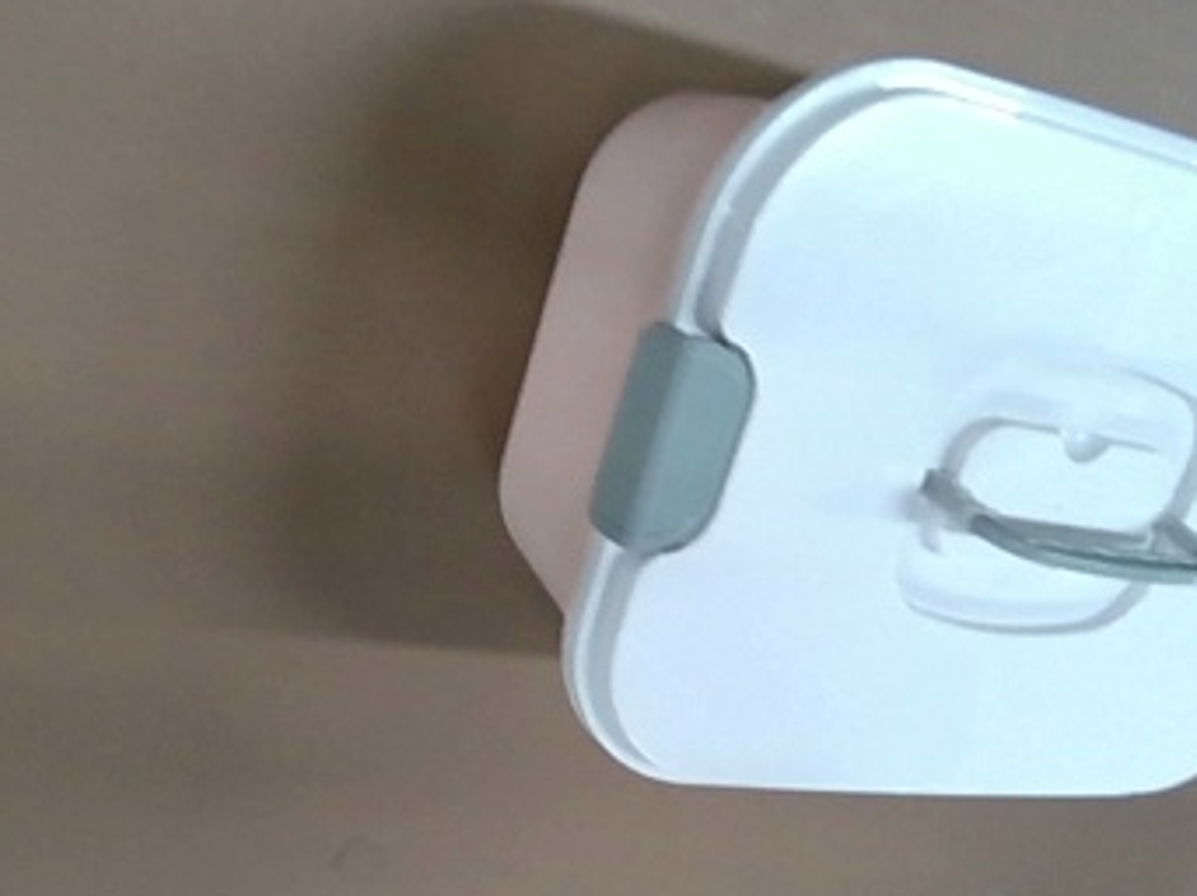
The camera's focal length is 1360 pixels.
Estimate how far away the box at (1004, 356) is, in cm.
44.3
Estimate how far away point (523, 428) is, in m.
0.513
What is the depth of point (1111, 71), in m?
0.565
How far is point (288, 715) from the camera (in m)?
0.570
